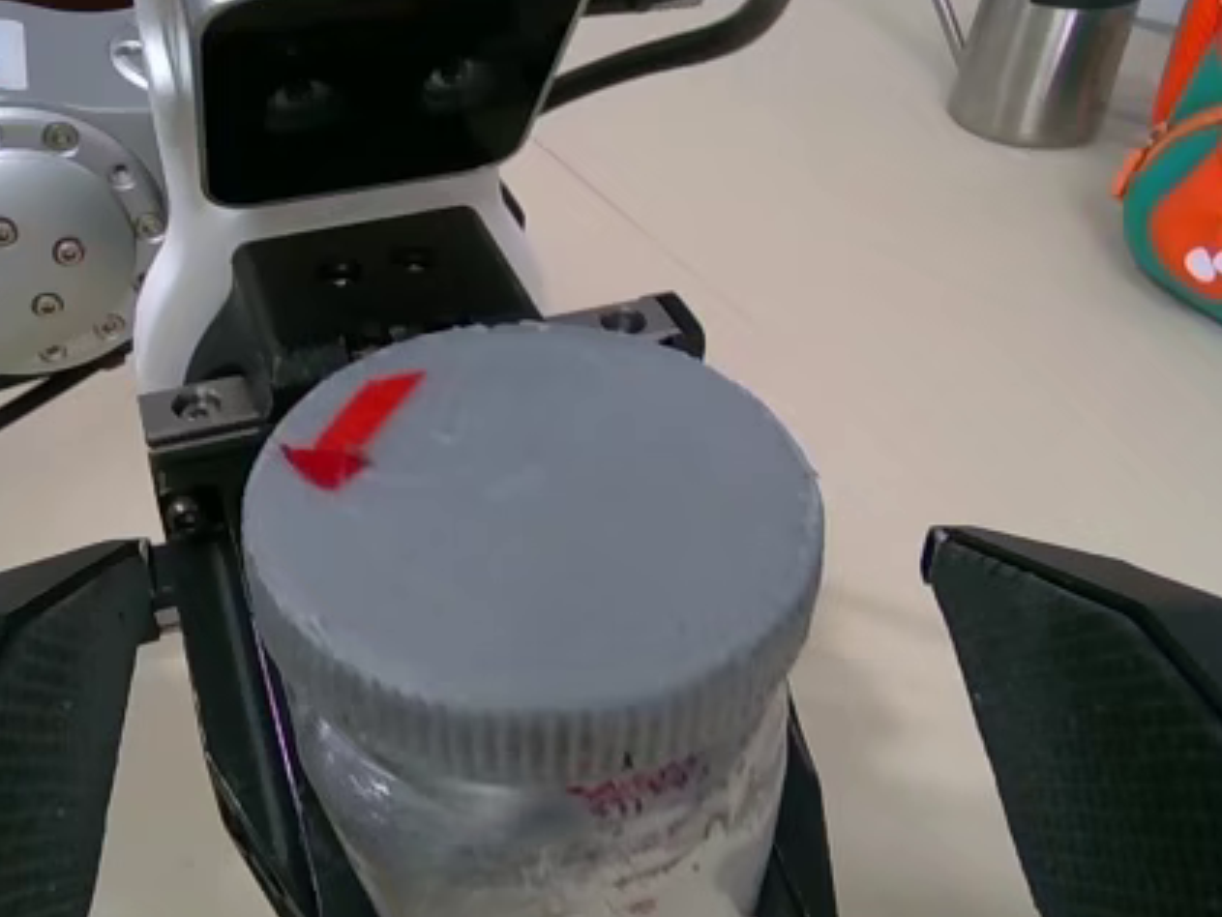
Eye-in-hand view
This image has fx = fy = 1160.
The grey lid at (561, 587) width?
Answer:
Roughly 4.2 centimeters.
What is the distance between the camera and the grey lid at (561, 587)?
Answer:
Roughly 8.1 centimeters.
